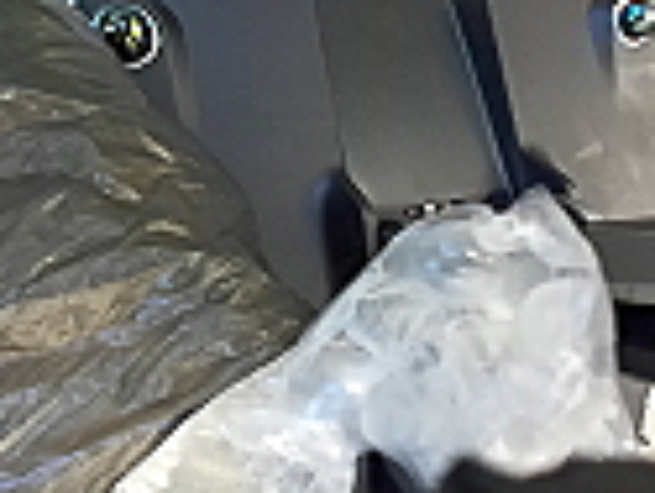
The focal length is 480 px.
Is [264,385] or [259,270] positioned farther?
[259,270]

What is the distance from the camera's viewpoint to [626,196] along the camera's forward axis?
55.2 cm

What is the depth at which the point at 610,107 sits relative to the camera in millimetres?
544

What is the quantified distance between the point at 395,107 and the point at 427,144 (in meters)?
0.049

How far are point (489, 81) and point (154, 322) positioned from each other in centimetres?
49.8

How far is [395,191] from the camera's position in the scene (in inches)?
17.88

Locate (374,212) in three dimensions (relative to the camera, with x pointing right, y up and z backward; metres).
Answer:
(0.041, 0.030, -0.424)

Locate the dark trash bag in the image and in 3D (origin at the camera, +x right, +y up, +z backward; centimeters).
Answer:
[65, 264], at (-7.1, -0.5, -12.6)

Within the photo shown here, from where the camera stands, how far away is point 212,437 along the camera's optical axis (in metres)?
0.118

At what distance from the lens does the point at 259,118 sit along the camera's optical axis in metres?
0.437

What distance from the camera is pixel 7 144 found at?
13.4 centimetres

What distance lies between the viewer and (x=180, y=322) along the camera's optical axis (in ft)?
0.420

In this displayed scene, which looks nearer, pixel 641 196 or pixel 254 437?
pixel 254 437

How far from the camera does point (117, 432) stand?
0.115 meters

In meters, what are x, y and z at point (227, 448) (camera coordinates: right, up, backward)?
(-0.025, -0.051, -0.118)

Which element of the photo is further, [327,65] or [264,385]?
[327,65]

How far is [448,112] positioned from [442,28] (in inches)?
3.78
